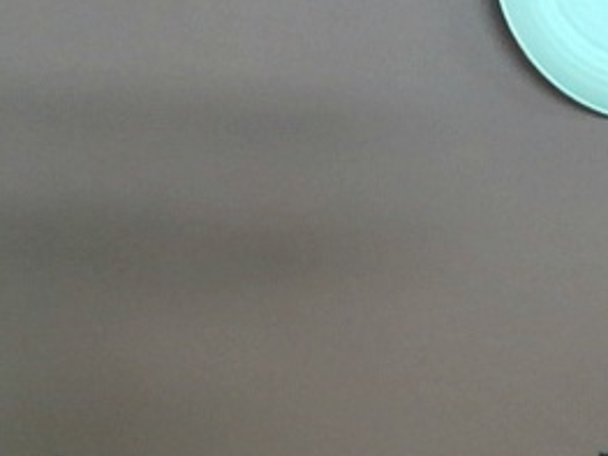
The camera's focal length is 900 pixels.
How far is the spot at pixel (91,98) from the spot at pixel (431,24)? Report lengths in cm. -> 23.6 centimetres
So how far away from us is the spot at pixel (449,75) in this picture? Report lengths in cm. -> 58.6 centimetres
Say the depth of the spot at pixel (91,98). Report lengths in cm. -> 62.0 centimetres
